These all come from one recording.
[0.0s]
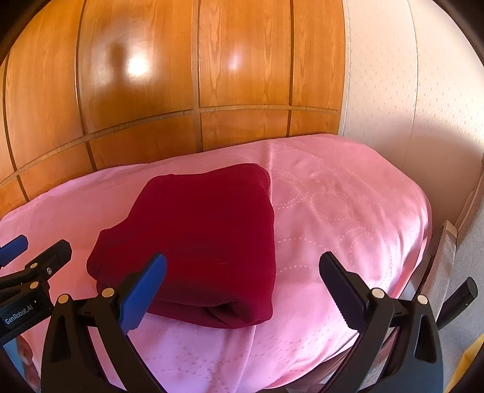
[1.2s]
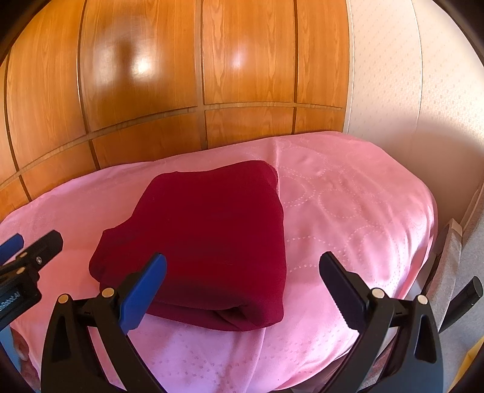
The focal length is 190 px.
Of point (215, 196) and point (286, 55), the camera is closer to point (215, 196).
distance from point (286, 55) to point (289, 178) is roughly 52.3 cm
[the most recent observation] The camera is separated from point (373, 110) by 64.5 cm.
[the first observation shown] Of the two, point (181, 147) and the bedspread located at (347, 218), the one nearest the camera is the bedspread located at (347, 218).
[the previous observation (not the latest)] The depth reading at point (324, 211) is 33.2 cm.
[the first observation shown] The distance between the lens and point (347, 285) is 7.3 cm.
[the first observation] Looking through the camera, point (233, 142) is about 67.8 cm away.
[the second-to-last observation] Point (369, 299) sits 6.0 cm from the camera.
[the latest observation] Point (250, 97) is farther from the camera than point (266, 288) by 45.1 cm.
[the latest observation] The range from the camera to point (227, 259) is 15.7 cm.
